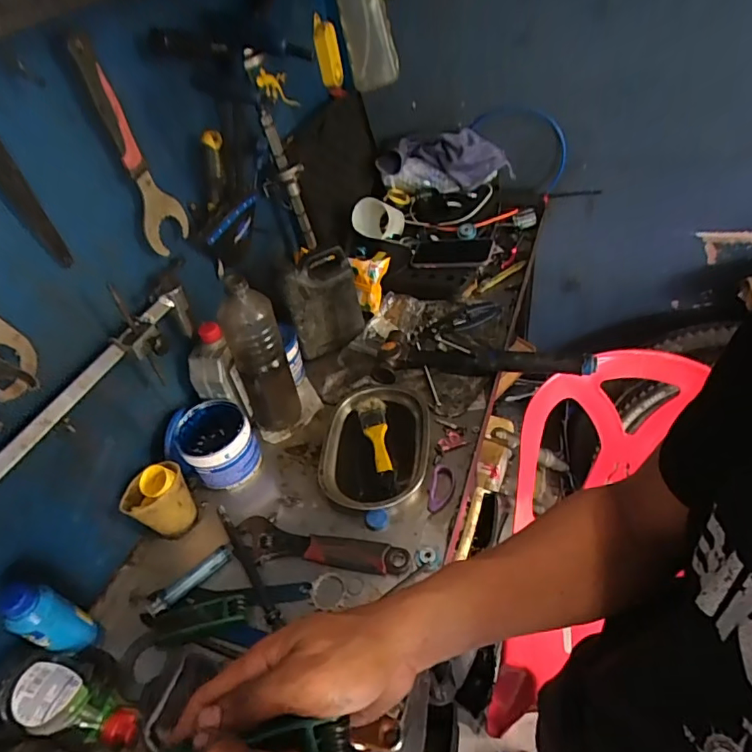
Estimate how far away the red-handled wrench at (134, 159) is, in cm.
61.7
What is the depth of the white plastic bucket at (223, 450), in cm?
76.1
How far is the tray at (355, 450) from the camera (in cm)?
76.8
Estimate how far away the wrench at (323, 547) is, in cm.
65.8
